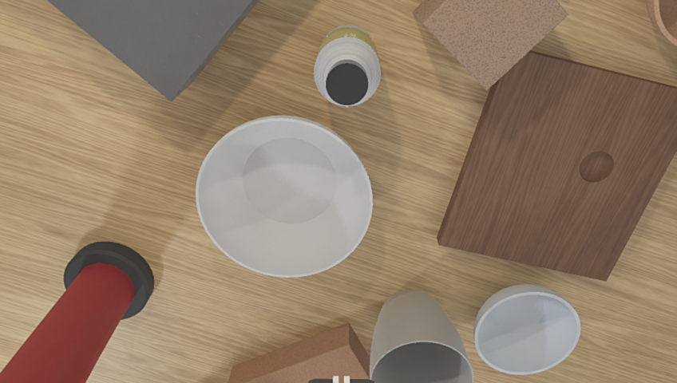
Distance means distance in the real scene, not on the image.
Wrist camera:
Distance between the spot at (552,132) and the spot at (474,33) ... 0.144 metres
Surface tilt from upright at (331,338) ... 0°
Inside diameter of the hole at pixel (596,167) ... 0.031 metres
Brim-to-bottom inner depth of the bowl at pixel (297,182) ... 0.046 metres
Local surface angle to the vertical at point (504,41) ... 90°
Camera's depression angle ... 65°
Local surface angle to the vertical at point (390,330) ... 4°
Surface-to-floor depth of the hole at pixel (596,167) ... 0.007 metres
